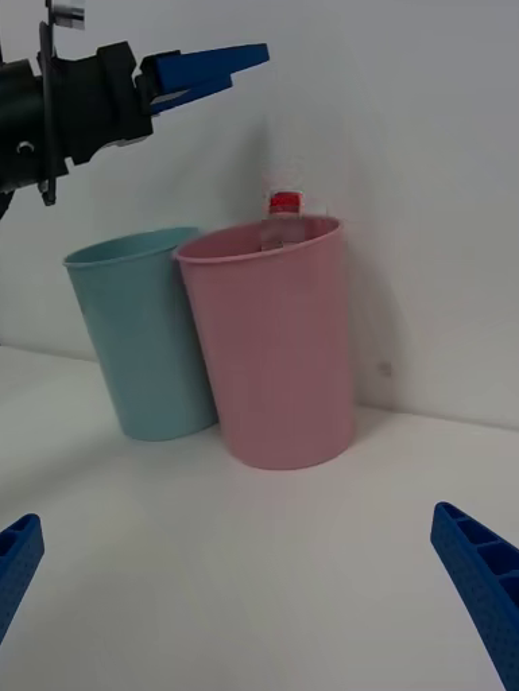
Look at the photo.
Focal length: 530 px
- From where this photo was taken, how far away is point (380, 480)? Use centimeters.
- 49.1 centimeters
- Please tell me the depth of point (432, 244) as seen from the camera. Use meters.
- 0.515 meters
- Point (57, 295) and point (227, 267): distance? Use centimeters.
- 56.6 centimeters
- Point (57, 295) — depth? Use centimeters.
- 90.0 centimeters
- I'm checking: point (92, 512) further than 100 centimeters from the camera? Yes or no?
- no
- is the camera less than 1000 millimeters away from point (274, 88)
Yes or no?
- yes
